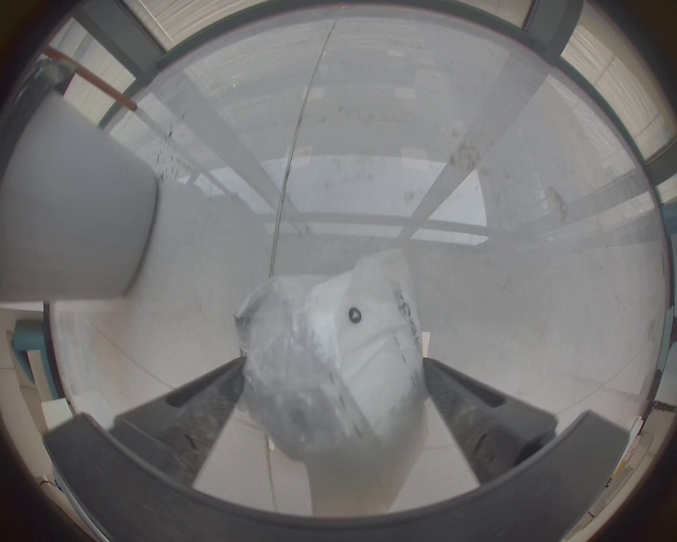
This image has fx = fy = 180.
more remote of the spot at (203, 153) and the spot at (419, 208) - The spot at (203, 153)
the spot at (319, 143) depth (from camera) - 14.3cm
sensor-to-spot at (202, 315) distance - 13.3cm
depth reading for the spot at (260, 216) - 13.8cm
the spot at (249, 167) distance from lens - 14.7cm
